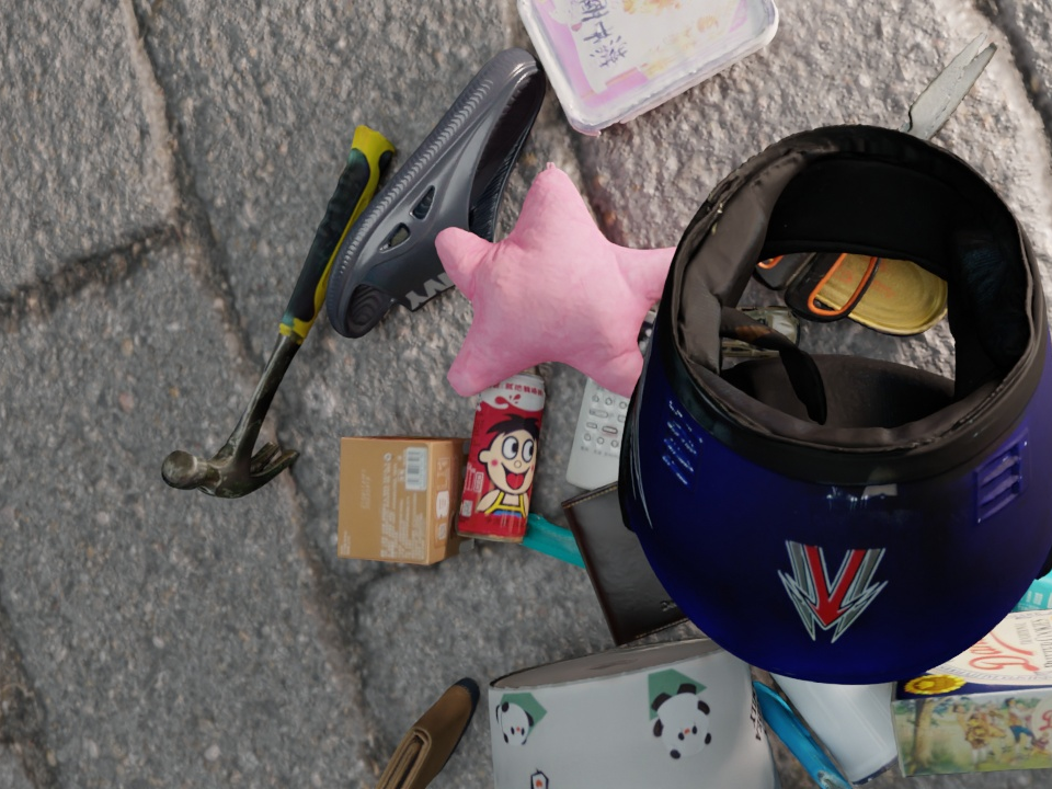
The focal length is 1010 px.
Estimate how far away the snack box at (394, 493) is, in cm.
79.8
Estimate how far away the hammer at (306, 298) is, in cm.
82.8
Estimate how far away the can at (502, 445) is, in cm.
79.5
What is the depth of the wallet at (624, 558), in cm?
77.7
